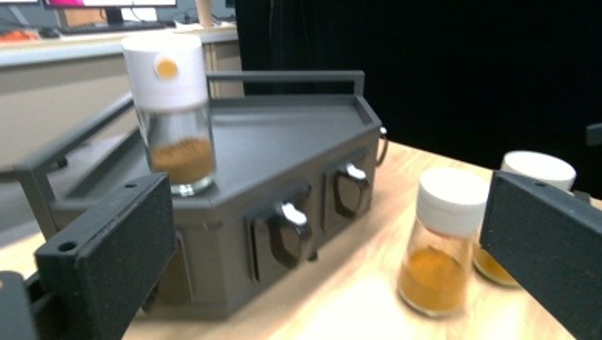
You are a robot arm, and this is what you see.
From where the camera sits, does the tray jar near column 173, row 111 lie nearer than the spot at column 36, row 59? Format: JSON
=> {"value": true}
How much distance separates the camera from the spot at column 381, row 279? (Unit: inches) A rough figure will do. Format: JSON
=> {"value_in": 15}
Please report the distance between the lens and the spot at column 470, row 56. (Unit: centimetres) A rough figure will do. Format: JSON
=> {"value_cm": 103}
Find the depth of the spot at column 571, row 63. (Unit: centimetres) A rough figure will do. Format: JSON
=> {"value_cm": 84}
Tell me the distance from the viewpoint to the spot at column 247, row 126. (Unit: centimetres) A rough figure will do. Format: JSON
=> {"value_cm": 44}
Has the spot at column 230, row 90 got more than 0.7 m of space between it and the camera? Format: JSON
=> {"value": true}
